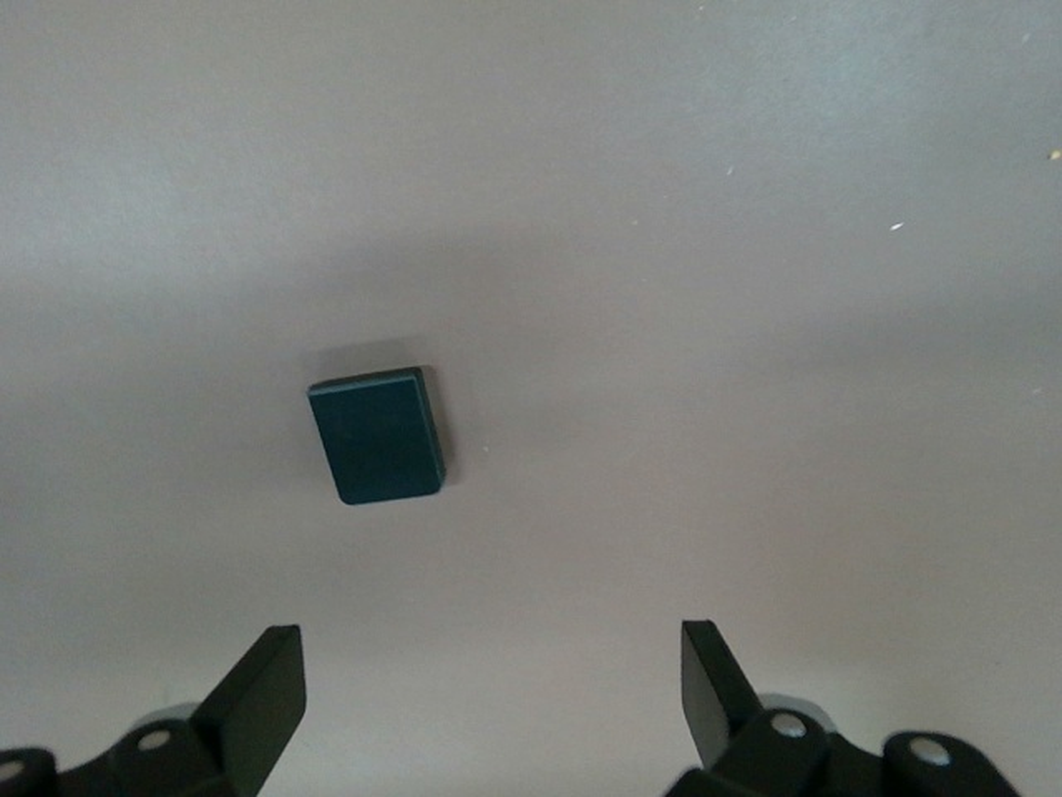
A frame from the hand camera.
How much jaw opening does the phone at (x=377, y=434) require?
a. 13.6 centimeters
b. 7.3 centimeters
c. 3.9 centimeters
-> b. 7.3 centimeters
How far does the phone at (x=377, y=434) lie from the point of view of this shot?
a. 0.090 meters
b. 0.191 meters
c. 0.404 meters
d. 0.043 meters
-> c. 0.404 meters
